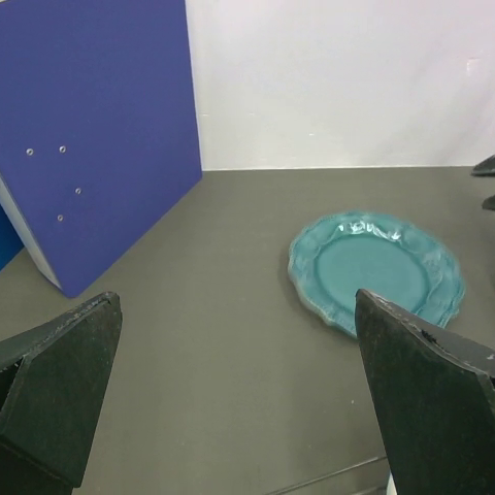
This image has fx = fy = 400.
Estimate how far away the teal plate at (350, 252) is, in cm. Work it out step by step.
Real size: about 21.5 cm
Edge pixels: (292, 281), (457, 262)
Size in the image = sqrt((457 - 292)^2 + (281 - 262)^2) = 166 px
Distance from the camera = focal length * real size / size in the image = 400 * 21.5 / 166 = 51.8 cm
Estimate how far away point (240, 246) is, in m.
0.551
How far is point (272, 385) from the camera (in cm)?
41.7
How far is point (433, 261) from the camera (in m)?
0.515
